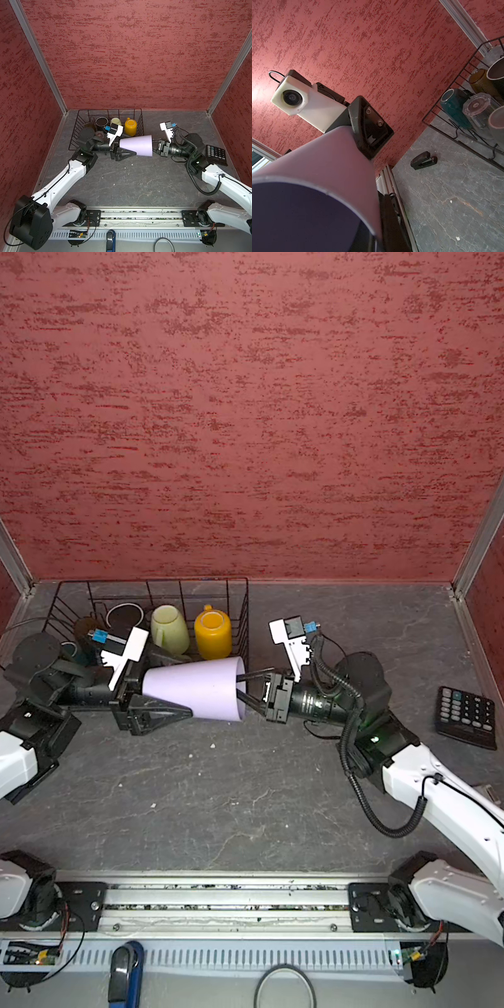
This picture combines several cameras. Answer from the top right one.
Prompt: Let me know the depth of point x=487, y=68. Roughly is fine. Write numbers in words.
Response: fifty-seven centimetres

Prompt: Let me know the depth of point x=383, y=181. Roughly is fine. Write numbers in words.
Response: seventy-four centimetres

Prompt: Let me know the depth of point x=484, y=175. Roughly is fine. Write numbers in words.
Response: thirty-seven centimetres

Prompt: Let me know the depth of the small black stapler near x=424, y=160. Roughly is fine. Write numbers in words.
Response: fifty-two centimetres

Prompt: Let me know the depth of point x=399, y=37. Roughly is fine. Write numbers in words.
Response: sixty-three centimetres

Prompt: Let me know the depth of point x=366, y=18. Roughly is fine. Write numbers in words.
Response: sixty centimetres

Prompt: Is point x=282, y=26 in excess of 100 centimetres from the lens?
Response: no

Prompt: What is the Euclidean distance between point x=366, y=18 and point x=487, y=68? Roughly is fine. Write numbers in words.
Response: fifty-four centimetres

